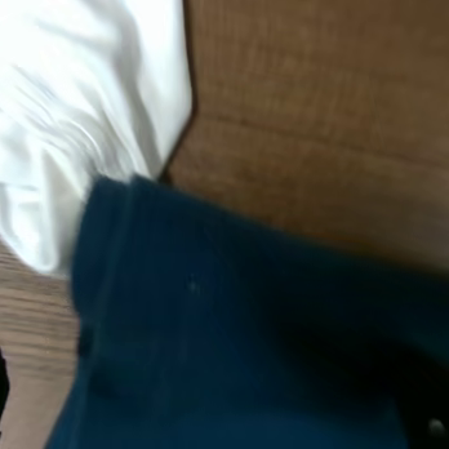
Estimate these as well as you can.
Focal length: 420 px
The sideways and vertical offset from the gripper's axis to the white cloth near (47, 107) is 1.9 inches left and 1.8 inches up.
The approach-axis offset between the TCP and the white cloth near (47, 107) is 2.3 inches.
